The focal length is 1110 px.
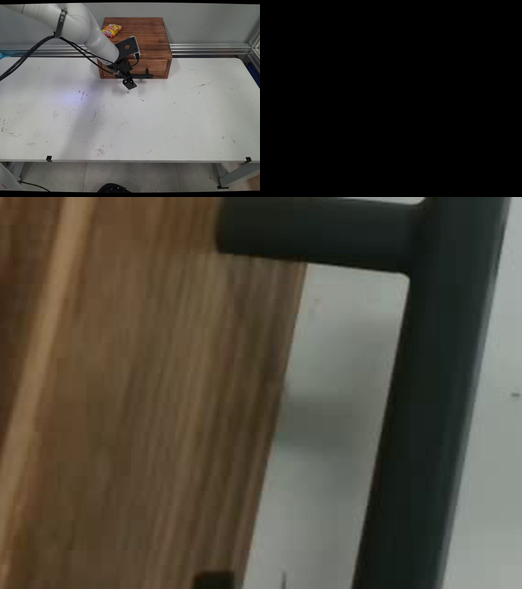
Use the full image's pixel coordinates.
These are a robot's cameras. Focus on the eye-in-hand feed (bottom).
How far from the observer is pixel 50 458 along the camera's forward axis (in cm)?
16.8

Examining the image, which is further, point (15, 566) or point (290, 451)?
point (290, 451)

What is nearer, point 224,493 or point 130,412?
point 130,412

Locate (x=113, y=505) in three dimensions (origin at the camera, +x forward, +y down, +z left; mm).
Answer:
(193, 19, 25)

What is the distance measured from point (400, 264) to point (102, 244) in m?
0.067

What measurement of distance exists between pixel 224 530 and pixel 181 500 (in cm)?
3.4

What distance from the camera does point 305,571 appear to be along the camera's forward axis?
0.916 ft

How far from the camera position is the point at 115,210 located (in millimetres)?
176

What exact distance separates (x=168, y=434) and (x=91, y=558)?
34mm

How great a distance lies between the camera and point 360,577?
0.657 feet

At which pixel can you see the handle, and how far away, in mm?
(426, 460), 200 mm

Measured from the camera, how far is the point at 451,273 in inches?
8.10

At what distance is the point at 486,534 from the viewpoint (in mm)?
270

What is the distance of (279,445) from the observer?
0.945ft

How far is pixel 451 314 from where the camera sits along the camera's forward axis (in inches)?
8.04

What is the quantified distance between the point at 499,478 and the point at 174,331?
4.07 inches

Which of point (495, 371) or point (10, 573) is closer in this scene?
point (10, 573)

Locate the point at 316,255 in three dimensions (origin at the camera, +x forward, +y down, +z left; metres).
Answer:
(0.221, -0.027, -0.011)
